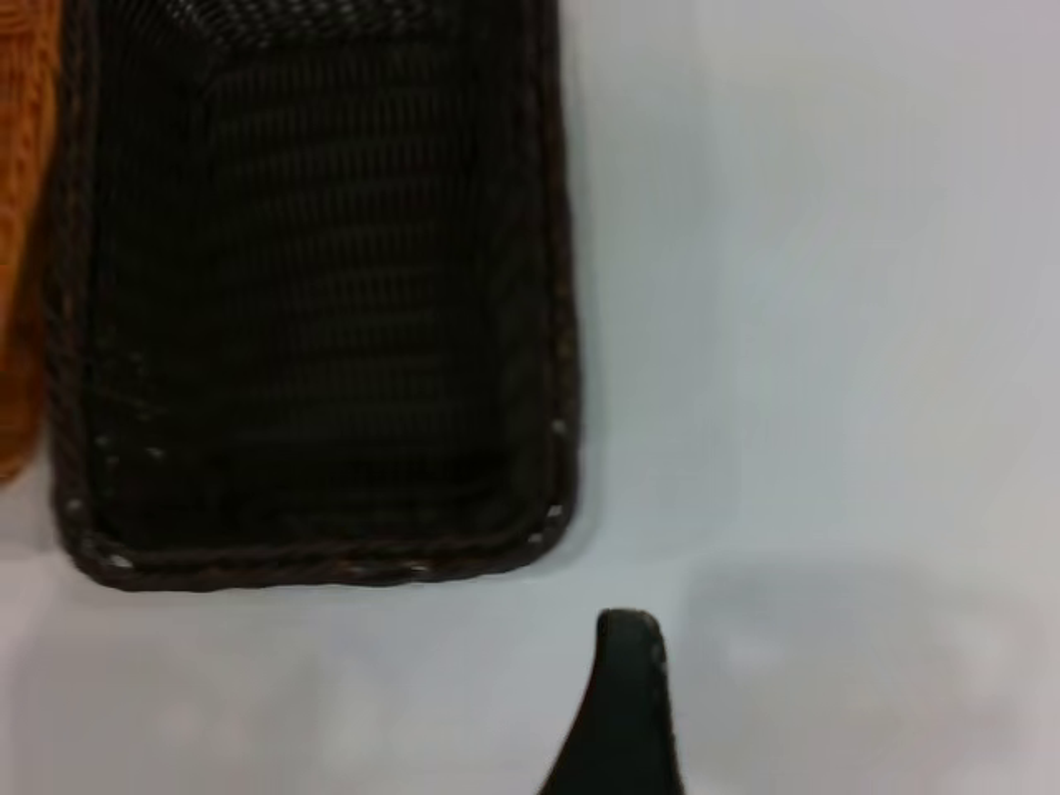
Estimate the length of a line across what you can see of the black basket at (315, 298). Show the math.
Physical size ≈ 21.4 cm
Opposite edges: (47, 295), (573, 295)
Apparent size = 573 − 47 = 526 px
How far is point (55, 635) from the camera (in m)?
0.482
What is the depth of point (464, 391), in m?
0.477
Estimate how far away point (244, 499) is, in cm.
47.8
